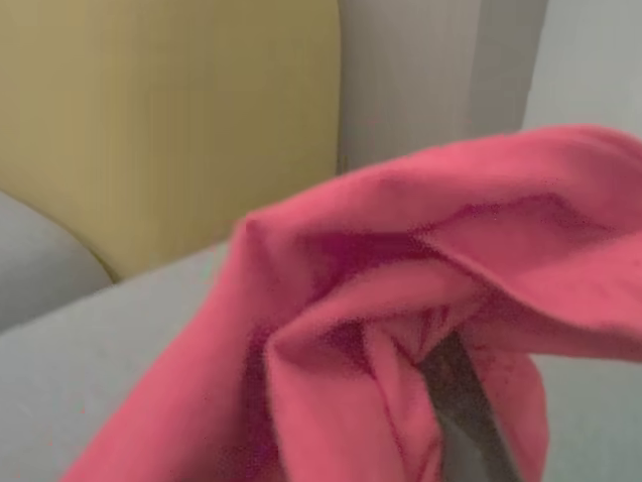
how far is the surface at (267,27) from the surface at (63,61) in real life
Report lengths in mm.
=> 200 millimeters
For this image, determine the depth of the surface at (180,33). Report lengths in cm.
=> 50.1 centimeters
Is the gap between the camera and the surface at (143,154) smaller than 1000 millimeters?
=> yes
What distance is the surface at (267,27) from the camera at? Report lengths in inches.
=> 22.2 inches
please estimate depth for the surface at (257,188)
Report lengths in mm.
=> 621 millimeters
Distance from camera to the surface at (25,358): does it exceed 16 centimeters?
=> yes
